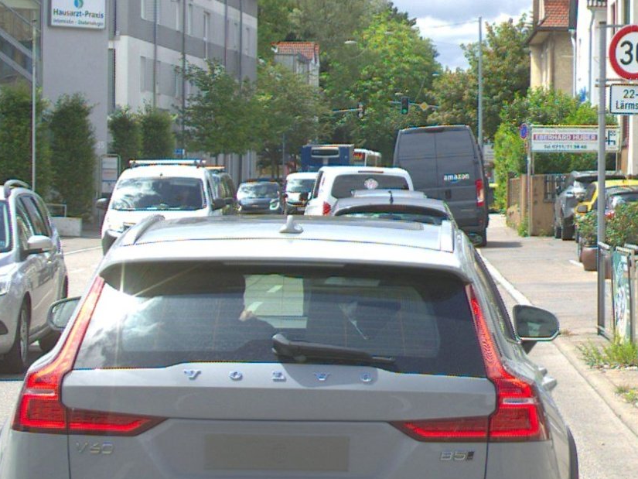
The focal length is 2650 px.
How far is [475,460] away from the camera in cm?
754

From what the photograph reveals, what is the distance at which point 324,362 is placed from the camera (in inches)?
361

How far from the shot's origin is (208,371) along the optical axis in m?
7.63

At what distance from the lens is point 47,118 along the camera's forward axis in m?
71.6

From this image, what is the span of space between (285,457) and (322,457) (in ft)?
0.36

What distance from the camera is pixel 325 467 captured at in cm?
761

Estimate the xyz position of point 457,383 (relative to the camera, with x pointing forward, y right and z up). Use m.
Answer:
(7.59, 0.40, -0.41)

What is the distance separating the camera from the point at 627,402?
19.5 meters

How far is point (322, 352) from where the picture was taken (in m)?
9.26

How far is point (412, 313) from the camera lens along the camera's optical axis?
30.3ft

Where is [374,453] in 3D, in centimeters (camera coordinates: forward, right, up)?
(754, 16, -60)

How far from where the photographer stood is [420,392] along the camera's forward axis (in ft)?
24.8

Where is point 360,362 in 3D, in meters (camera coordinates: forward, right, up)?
(9.29, 0.15, -0.43)
